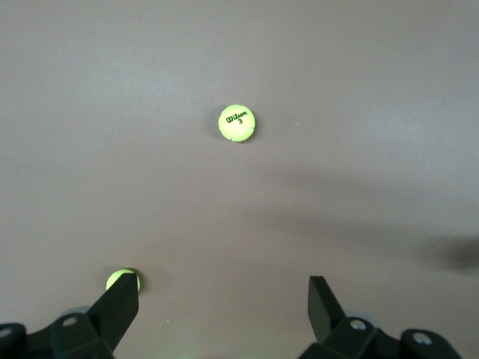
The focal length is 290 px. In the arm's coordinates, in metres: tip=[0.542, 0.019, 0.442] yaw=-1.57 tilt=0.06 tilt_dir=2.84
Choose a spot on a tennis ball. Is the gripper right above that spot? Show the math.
Tennis ball: pixel (236, 123)
Spot straight below the gripper: (240, 182)
Error right in the image ≈ -0.003 m
Error up in the image ≈ 0.117 m
Image right, in the arm's axes = (cos(yaw), sin(yaw)) = (cos(-1.57), sin(-1.57)) = (0.001, -1.000)
Image up, in the arm's axes = (-sin(yaw), cos(yaw)) = (1.000, 0.001)
Move = error right * image right + error up * image up = -0.003 * (0.001, -1.000) + 0.117 * (1.000, 0.001) = (0.117, 0.003) m
Target = tip + move = (0.542, 0.019) + (0.117, 0.003) = (0.659, 0.022) m
Distance to move = sqrt(0.117^2 + 0.003^2) = 0.117 m
Lined up (within 0.02 m)? 0.117 >= 0.02, so no
